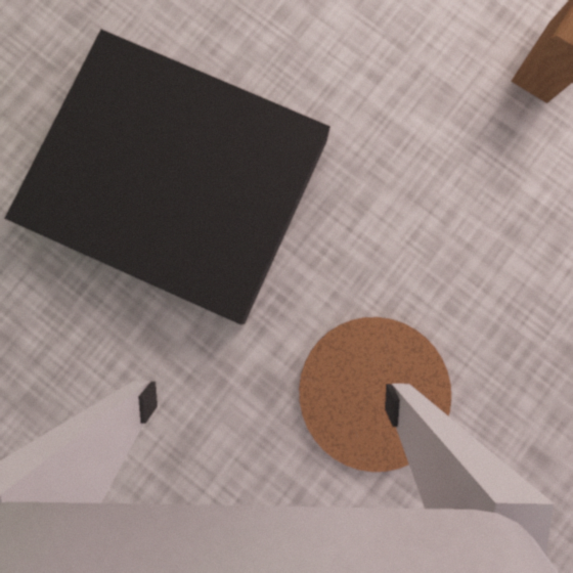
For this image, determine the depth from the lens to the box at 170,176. 22.8 centimetres, roughly.
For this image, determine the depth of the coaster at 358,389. 23.5 centimetres, roughly.
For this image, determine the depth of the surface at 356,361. 23.7 centimetres, roughly.
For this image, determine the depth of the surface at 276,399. 23.9 centimetres, roughly.
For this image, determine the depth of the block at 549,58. 22.4 centimetres, roughly.
